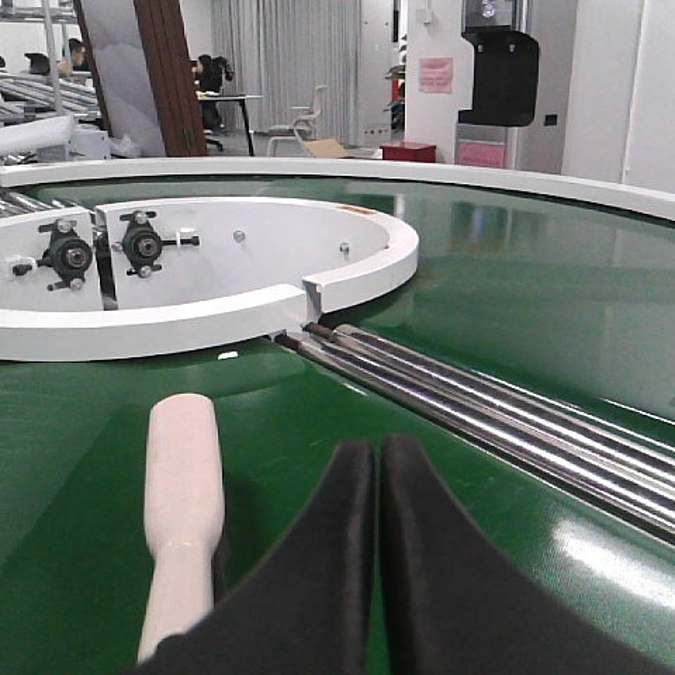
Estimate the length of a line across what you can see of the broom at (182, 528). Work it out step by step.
Actual span ≈ 3.7 cm
Edge pixels: (143, 527), (221, 530)
Span in the image = √((221 - 143)² + (530 - 527)²) = 78 px
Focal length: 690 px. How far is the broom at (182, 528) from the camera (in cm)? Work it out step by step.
Depth = focal length · actual span / span in the image = 690 · 3.7 / 78 = 32.7 cm
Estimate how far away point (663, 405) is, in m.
0.56
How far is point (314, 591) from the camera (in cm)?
7.1
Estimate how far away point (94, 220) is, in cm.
106.7
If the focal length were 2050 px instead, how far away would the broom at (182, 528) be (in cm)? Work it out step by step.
Depth = focal length · actual span / span in the image = 2050 · 3.7 / 78 = 97.2 cm
